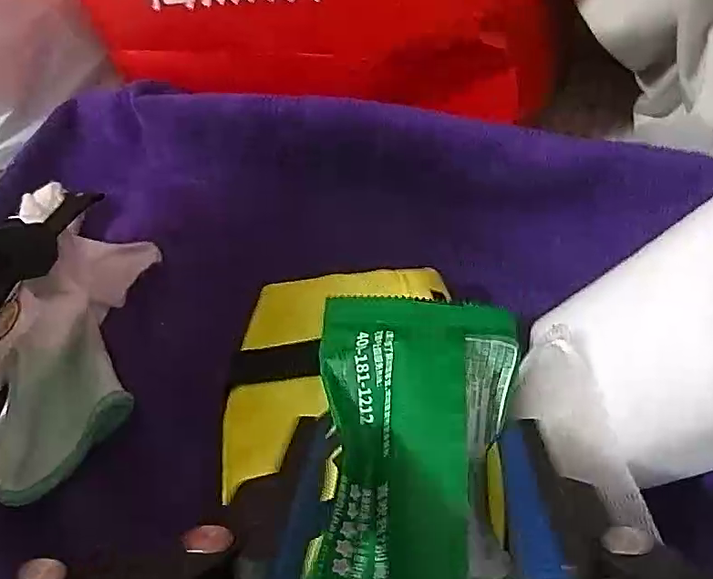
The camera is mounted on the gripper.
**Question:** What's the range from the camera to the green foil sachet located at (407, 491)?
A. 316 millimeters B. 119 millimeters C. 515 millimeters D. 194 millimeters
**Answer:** B. 119 millimeters

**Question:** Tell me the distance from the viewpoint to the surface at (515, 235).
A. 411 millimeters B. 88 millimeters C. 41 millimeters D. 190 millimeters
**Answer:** D. 190 millimeters

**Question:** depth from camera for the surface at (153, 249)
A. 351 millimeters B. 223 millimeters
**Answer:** B. 223 millimeters

